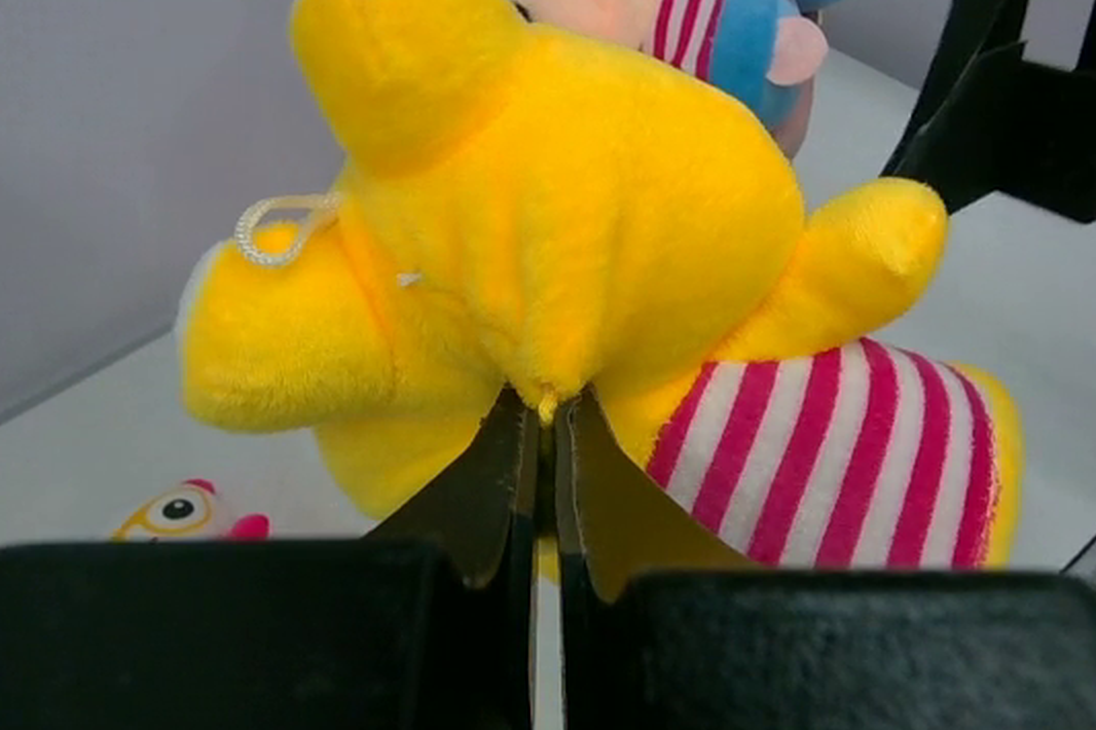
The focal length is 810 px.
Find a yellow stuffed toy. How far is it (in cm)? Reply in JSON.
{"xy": [554, 216], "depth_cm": 12.2}
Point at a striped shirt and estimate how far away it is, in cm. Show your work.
Position in the image: (846, 457)
Edge pixels: (654, 453), (994, 453)
Apparent size = 994 − 654 = 340 px
True size ≈ 6.5 cm
Depth = focal length × true size ÷ apparent size = 810 × 6.5 ÷ 340 = 15.5 cm
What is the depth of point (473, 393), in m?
0.142
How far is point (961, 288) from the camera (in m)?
0.763
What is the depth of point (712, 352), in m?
0.151
